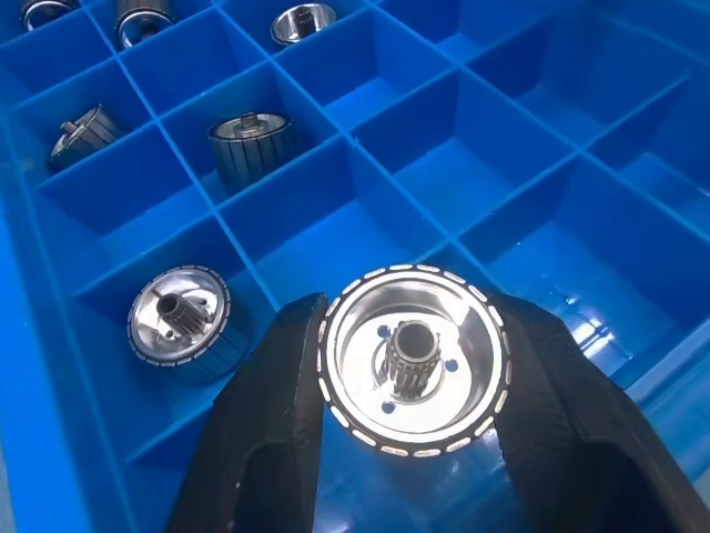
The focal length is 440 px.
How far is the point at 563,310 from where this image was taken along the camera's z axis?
0.144 m

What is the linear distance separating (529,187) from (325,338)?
0.085m

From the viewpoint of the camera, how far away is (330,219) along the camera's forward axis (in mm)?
175

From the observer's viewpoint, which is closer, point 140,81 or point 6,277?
point 6,277

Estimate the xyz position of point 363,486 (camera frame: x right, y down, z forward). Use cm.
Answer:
(0.2, 6.1, 12.1)

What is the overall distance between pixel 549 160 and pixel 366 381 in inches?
4.08

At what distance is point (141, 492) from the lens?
102 mm

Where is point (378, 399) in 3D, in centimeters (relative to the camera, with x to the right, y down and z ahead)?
(0.5, 2.6, 8.8)

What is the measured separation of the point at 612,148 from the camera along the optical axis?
149 mm

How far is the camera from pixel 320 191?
0.539ft

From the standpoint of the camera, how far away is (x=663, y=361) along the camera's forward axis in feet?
0.318

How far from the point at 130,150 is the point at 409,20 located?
0.138 m

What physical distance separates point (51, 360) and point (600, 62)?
0.682ft

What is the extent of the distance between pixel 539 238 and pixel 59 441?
0.502ft

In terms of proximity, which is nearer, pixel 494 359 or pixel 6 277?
pixel 494 359

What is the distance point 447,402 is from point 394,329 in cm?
1.8

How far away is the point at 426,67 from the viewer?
178mm

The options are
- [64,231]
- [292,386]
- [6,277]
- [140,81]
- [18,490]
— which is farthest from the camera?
[140,81]

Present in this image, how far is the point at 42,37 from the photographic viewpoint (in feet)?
0.720

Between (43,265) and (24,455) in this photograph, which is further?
(43,265)

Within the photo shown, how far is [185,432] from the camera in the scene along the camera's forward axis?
0.113 meters

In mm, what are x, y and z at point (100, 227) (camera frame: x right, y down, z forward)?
(-109, -18, 185)

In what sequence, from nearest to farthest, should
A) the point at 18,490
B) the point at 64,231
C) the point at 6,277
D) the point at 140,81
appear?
1. the point at 18,490
2. the point at 6,277
3. the point at 64,231
4. the point at 140,81
